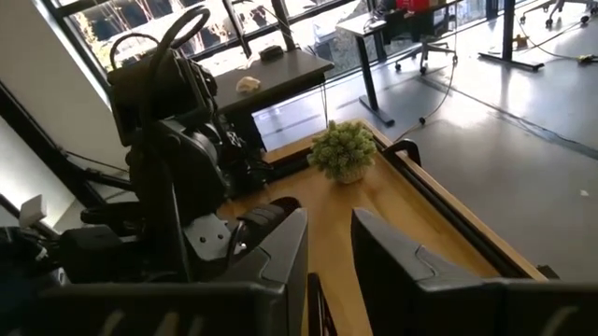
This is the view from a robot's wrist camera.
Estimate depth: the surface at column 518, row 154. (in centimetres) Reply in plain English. The surface at column 518, row 154 appears at a camera distance of 194.7 cm.
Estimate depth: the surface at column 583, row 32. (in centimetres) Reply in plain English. The surface at column 583, row 32 appears at a camera distance of 302.1 cm.
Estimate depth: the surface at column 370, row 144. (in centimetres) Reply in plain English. The surface at column 370, row 144 appears at a camera distance of 68.5 cm.
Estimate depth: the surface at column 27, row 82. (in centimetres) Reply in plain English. The surface at column 27, row 82 appears at a camera distance of 296.8 cm.
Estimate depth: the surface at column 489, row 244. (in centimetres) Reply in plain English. The surface at column 489, row 244 appears at a camera distance of 47.1 cm.
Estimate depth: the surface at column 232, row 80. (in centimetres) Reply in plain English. The surface at column 232, row 80 appears at a camera distance of 135.5 cm.
